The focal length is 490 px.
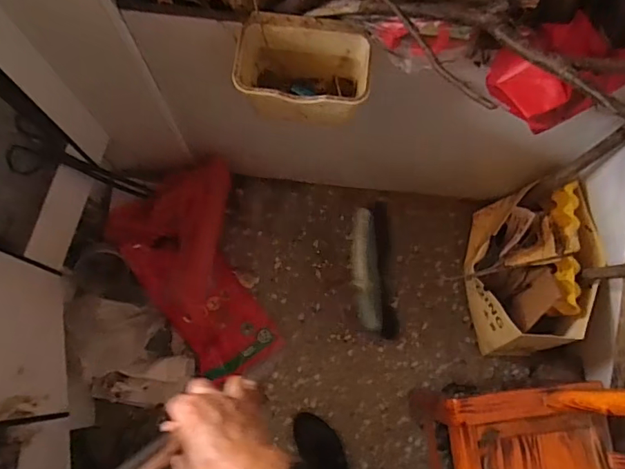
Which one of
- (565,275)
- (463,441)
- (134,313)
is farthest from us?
(134,313)

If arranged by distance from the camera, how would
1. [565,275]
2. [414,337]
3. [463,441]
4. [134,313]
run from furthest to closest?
[414,337], [134,313], [565,275], [463,441]

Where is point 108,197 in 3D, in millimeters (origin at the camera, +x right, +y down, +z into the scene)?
(-512, -90, 1252)

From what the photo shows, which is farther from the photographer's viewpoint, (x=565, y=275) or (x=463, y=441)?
(x=565, y=275)

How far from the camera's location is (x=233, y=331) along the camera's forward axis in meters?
1.223

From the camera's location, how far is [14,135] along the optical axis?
83.9 cm

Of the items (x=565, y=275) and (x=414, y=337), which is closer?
(x=565, y=275)

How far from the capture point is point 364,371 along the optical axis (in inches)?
47.74

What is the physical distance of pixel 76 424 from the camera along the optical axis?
1.023 metres

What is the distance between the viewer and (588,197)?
3.409 ft

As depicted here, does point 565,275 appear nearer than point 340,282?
Yes

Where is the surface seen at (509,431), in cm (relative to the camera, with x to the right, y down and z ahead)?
(34.8, 34.8, 83.5)

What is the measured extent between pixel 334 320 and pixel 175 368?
0.407 m

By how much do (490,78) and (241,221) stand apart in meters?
0.750

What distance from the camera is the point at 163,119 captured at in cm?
118.5

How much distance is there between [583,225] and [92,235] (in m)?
1.148

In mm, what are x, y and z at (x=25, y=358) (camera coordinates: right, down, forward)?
(-500, 217, 855)

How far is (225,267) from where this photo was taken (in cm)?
126.6

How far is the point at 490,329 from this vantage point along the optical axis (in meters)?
1.086

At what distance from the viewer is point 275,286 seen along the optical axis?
1278 millimetres

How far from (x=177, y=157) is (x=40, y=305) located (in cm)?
50.0

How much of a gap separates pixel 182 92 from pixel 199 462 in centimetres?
97.5

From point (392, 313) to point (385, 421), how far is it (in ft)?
0.871
